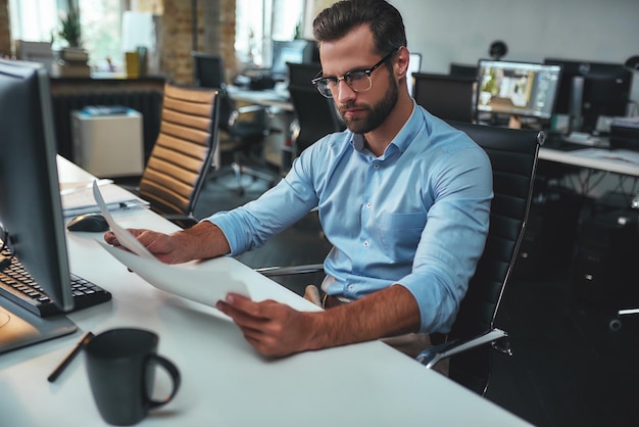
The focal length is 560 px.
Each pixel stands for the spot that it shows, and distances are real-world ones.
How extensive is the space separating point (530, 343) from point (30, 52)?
404 cm

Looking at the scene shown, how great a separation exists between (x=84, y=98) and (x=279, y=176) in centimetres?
175

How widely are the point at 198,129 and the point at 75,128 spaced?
267 centimetres

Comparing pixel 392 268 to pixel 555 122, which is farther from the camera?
pixel 555 122

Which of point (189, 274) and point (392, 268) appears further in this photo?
point (392, 268)

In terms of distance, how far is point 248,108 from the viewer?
4781 millimetres

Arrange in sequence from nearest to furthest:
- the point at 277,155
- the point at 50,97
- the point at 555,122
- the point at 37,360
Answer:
1. the point at 50,97
2. the point at 37,360
3. the point at 555,122
4. the point at 277,155

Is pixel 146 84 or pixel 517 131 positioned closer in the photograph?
pixel 517 131

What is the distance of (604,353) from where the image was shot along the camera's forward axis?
244 cm

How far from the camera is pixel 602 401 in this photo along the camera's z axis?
2076mm

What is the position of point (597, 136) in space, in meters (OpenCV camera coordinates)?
(1.84, -0.51, 3.71)

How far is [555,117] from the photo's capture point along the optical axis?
3.98 metres

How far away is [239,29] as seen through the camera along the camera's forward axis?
6660 mm

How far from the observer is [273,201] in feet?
4.81

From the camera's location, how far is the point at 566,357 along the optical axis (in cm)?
239

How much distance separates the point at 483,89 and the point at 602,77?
0.73 meters

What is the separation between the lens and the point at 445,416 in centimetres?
76

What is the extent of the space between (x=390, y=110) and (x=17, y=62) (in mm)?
806

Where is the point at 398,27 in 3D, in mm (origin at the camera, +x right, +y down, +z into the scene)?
(180, -424, 1276)

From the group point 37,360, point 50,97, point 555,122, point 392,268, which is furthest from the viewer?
point 555,122

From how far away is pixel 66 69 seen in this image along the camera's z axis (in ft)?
15.0

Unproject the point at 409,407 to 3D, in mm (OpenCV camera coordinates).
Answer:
(125, 268, 777)

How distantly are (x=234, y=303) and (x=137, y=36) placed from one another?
217 inches
